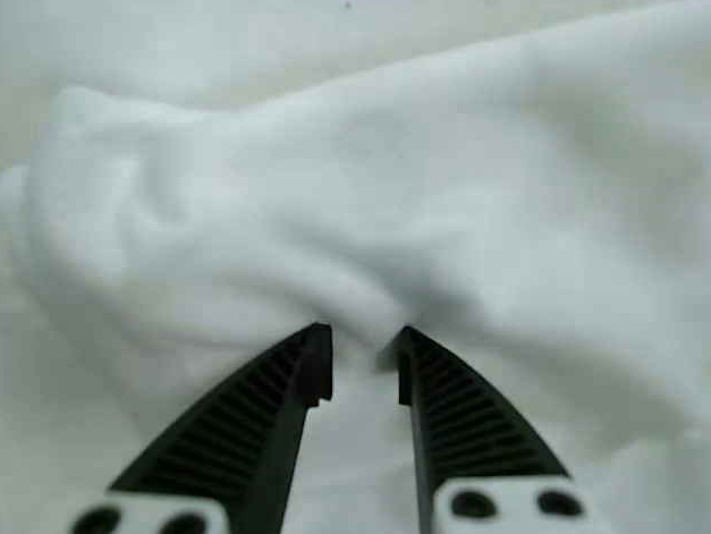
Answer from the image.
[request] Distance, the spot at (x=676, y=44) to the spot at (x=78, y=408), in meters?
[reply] 0.17 m.
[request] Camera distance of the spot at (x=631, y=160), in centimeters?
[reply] 12 cm.
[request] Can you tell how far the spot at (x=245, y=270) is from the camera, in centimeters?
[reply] 12 cm.
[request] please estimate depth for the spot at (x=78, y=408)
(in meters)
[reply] 0.14 m.
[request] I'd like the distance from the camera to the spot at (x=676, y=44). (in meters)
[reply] 0.11 m.
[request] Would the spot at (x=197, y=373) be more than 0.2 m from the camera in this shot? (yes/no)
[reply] No.
